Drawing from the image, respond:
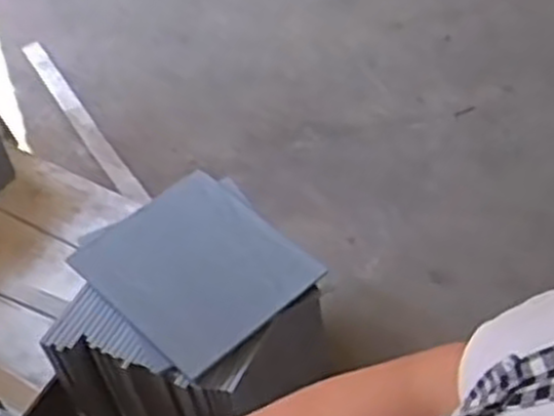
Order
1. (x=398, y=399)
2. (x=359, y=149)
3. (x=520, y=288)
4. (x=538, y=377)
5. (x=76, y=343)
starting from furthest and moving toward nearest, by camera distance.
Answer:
1. (x=359, y=149)
2. (x=520, y=288)
3. (x=76, y=343)
4. (x=398, y=399)
5. (x=538, y=377)

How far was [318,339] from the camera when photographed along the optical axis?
4.944ft

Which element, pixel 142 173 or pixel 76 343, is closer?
pixel 76 343

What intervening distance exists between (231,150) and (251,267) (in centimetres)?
62.1

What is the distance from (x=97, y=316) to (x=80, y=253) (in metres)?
0.130

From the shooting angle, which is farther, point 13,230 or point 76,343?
point 13,230

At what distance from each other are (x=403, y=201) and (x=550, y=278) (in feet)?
1.225

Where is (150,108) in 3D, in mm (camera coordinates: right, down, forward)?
(-315, -248, 2039)

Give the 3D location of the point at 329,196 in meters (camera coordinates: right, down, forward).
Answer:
(0.122, -0.027, 1.889)

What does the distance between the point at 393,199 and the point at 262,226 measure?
23.37 inches

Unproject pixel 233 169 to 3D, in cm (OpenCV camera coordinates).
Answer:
(-10.2, -9.0, 191.9)

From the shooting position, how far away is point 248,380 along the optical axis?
56.82 inches

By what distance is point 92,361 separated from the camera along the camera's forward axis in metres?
1.274

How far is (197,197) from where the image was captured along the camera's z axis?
4.812 feet

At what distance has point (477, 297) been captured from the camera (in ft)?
5.875

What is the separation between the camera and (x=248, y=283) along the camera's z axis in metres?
1.340

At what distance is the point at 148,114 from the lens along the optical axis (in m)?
2.032

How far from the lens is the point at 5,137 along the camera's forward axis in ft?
5.233

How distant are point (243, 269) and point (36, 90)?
1.015 m

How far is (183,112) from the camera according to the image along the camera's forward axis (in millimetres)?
2020

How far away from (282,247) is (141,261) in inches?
9.43

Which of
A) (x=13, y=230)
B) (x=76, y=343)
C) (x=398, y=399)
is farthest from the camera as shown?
(x=13, y=230)

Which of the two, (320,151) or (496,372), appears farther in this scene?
(320,151)
